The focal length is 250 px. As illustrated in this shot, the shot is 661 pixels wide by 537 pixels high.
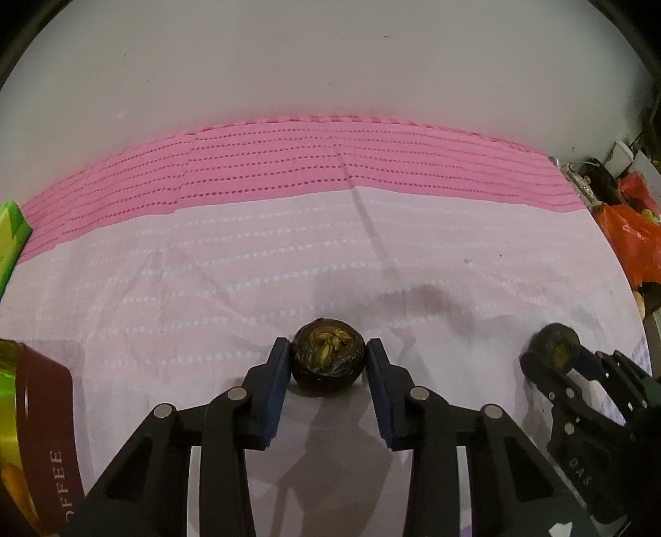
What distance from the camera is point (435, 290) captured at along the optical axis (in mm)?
147

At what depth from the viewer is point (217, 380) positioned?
4.40 inches

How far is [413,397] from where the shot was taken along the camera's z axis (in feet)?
0.24

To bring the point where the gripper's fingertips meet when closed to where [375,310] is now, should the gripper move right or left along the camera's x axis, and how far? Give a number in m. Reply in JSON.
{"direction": "right", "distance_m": 0.026}

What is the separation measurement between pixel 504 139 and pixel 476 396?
1.435ft

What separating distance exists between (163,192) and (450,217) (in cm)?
25.0

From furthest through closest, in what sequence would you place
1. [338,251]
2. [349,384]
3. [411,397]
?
[338,251], [349,384], [411,397]

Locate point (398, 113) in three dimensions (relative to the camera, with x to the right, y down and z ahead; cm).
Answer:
(9.2, -22.2, 27.7)

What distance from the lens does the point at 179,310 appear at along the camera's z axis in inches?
5.05

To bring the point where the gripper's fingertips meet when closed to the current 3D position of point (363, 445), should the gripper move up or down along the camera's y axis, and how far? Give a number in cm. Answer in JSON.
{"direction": "down", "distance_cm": 4.3}

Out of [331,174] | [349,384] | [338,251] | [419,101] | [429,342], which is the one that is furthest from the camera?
[419,101]

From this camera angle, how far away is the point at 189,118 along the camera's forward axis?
223mm

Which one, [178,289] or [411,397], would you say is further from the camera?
[178,289]

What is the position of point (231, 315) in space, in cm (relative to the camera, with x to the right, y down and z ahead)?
(-5.3, 1.9, 13.1)

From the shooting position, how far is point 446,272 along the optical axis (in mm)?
159

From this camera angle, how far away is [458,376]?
0.12m

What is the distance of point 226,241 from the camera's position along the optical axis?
0.16 meters

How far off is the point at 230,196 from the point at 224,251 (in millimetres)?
56

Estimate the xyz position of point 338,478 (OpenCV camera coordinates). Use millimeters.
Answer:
(5, 92, 93)

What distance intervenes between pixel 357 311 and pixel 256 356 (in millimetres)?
59

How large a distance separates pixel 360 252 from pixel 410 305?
46 millimetres

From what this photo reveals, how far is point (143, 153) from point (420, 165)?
0.32m

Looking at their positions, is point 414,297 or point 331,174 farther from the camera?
point 331,174

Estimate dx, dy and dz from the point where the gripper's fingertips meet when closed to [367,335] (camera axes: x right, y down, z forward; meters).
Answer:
(0.021, -0.006, 0.001)

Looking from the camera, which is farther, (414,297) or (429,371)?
(414,297)

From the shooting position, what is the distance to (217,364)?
116mm

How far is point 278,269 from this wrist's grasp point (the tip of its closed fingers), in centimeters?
5.5
